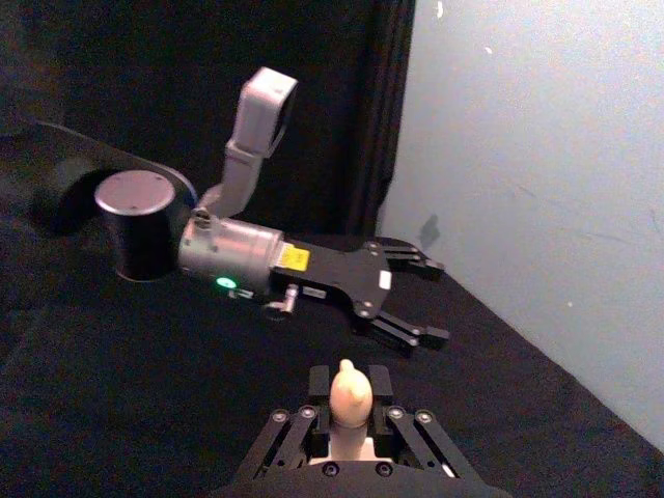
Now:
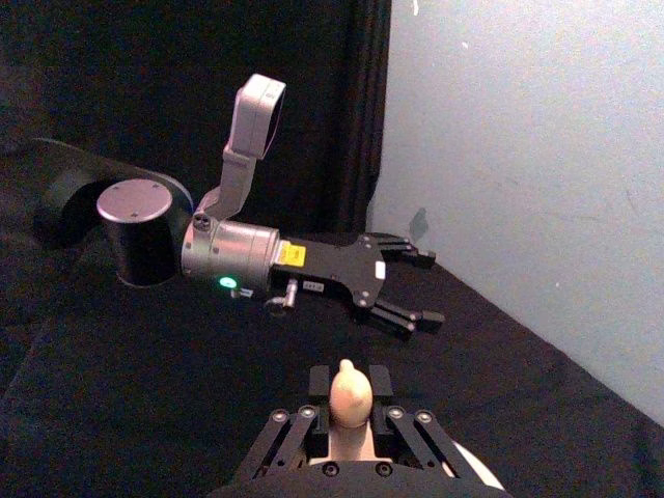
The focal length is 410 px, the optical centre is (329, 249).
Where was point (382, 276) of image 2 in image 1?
[386, 286]
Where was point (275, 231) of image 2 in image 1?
[278, 233]
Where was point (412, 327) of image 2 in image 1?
[415, 342]
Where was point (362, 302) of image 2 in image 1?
[364, 312]
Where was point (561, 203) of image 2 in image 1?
[579, 219]
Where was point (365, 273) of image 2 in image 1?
[369, 282]
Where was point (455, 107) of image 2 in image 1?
[474, 113]
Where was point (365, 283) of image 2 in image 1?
[368, 293]
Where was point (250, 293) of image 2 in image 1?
[249, 294]
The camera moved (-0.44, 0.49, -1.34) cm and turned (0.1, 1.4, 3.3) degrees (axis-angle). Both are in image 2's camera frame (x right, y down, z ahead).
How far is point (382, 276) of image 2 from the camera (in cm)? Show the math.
Same point in image 1: (386, 286)
Lens distortion: small
Corrected for the turn = (386, 286) rotated by (-0.1, -1.4, -3.3) degrees = (378, 284)
Disparity in y = 284 - 276 = 8 px, too small to triangulate
Estimated depth ≈ 35.4 cm
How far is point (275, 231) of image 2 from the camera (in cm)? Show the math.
Same point in image 1: (278, 233)
Lens distortion: small
Corrected for the turn = (278, 233) rotated by (-0.1, -1.4, -3.3) degrees = (267, 237)
Disparity in x = 267 - 275 = -8 px, too small to triangulate
Estimated depth ≈ 36.0 cm
